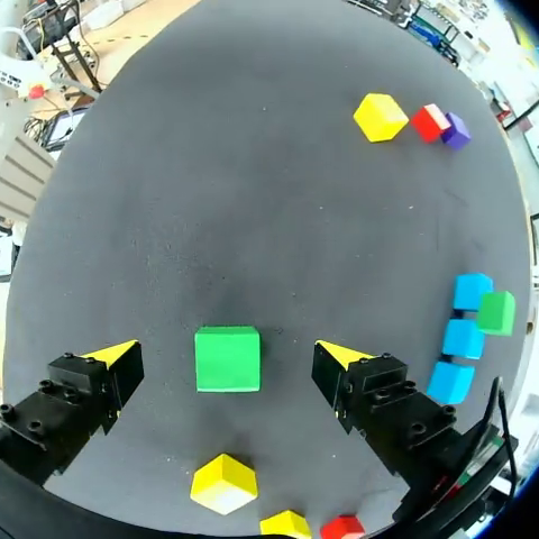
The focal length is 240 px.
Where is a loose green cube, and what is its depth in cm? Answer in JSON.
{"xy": [227, 359], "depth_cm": 10.1}
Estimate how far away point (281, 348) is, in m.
0.13
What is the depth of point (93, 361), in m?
0.07
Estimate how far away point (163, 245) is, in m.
0.14
